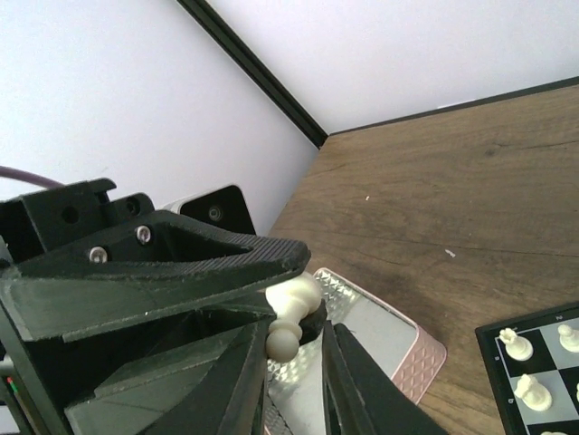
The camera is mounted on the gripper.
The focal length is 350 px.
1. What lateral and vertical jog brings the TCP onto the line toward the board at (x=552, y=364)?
right: 7.4 inches, then down: 5.2 inches
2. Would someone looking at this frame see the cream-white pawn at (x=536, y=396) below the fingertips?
yes
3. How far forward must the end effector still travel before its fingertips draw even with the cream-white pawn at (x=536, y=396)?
approx. 3.6 inches
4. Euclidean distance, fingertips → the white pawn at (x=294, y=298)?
approx. 0.5 inches
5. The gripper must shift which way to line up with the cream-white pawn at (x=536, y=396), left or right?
right
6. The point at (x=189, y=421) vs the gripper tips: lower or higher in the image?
lower
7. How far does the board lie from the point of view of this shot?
approx. 9.9 inches
